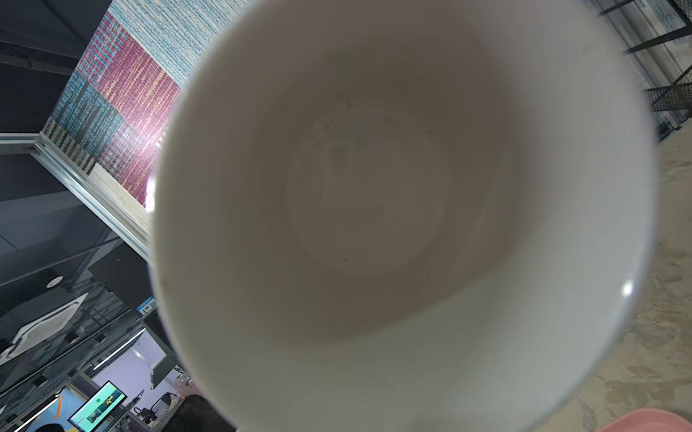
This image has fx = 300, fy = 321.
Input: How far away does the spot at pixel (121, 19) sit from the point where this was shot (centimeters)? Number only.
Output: 67.0
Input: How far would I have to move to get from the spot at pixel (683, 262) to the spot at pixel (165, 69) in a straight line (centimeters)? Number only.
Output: 92.7
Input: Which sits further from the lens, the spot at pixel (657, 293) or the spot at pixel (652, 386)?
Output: spot at pixel (657, 293)
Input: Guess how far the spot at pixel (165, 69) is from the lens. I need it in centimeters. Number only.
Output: 68.1
